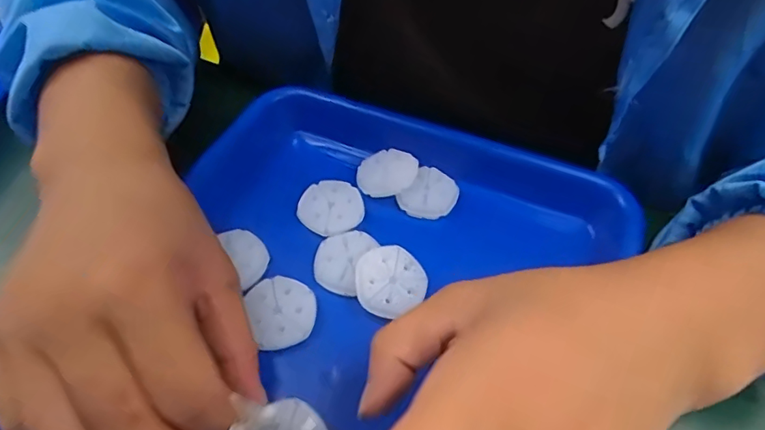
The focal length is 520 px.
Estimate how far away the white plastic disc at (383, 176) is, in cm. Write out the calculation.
Opposite edges: (356, 173), (417, 173)
Actual size ≈ 3.8 cm
Apparent size = 417 - 356 = 61 px
Depth = focal length * actual size / apparent size = 520 * 3.8 / 61 = 32.4 cm
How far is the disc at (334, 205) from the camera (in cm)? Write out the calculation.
Opposite edges: (296, 209), (365, 209)
Actual size ≈ 4.0 cm
Apparent size = 365 - 296 = 69 px
Depth = focal length * actual size / apparent size = 520 * 4.0 / 69 = 30.1 cm
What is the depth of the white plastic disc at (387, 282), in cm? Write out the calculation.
Opposite edges: (391, 245), (391, 319)
Actual size ≈ 3.9 cm
Apparent size = 319 - 245 = 74 px
Depth = focal length * actual size / apparent size = 520 * 3.9 / 74 = 27.4 cm
